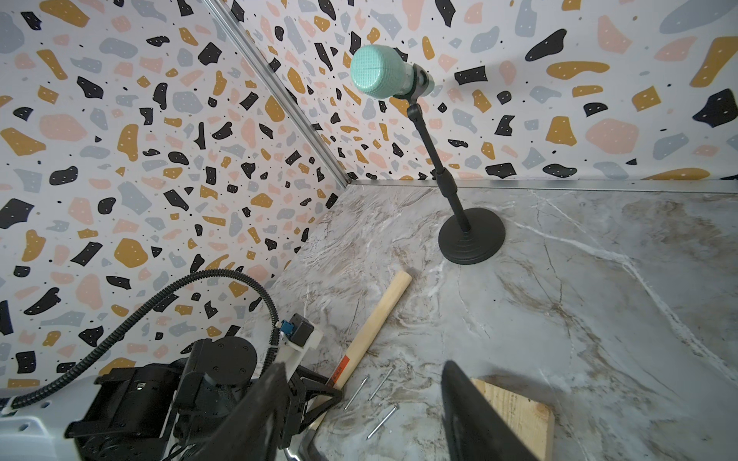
lateral move to align with the orange label (centimetres; positive means right)	-3.5
depth of the round-based stand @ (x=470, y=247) (centimetres)	44.7
the round-based stand lateral displacement from the jaws (centimetres; positive means right)	+18.1
wrist-cam vertical offset from the gripper axis to the mint-green microphone @ (x=383, y=75) (centimetres; use signs: + is down)	-9.9
